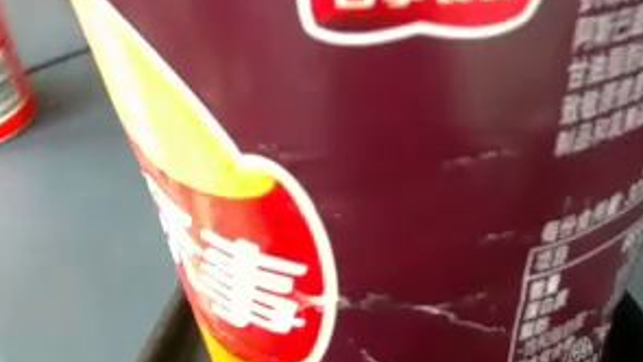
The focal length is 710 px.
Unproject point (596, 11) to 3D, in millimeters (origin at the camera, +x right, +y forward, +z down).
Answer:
(18, 47, -11)

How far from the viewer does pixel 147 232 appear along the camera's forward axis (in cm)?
32.4

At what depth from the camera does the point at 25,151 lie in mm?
372

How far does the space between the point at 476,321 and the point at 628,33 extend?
2.7cm

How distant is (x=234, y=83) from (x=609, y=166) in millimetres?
30

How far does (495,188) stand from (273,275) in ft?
0.065

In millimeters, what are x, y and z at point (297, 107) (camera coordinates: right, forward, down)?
(-2, 50, -5)

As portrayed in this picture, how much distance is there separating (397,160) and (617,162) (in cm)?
1.9

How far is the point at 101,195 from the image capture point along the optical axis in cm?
34.5

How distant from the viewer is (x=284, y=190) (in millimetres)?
54

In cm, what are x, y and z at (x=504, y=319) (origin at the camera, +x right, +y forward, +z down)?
(1.6, 6.3, 1.2)

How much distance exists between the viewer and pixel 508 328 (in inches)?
2.51

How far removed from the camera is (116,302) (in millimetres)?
293

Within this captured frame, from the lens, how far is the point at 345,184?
0.173 feet

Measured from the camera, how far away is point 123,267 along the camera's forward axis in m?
0.308

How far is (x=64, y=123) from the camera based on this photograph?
389 mm
